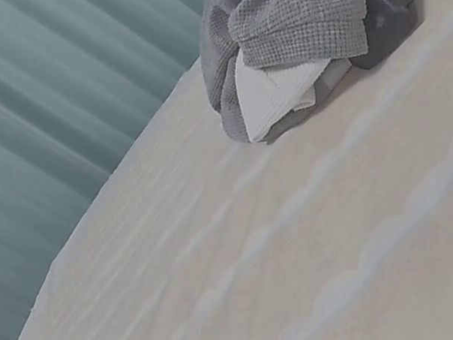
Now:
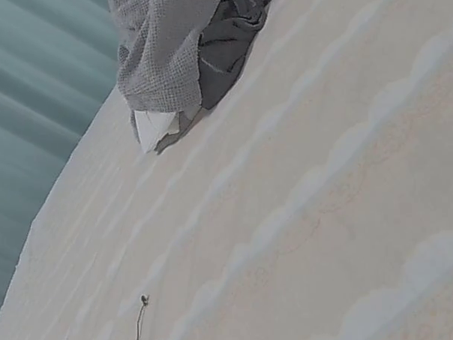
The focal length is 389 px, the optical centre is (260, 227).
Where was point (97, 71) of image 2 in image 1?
[128, 105]
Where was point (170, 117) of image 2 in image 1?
[315, 73]
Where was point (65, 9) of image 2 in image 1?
[100, 37]
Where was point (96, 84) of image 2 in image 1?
[127, 118]
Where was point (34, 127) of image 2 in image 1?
[58, 161]
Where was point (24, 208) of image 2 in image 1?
[42, 248]
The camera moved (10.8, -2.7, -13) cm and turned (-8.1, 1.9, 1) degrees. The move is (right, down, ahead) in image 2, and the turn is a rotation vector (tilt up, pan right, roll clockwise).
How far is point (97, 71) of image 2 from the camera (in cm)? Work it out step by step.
In image 1: (128, 105)
Lens distortion: too large to triangulate
Estimated depth ≈ 153.6 cm
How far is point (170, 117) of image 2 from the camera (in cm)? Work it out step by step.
In image 1: (315, 73)
Lens distortion: too large to triangulate
Estimated depth ≈ 34.9 cm
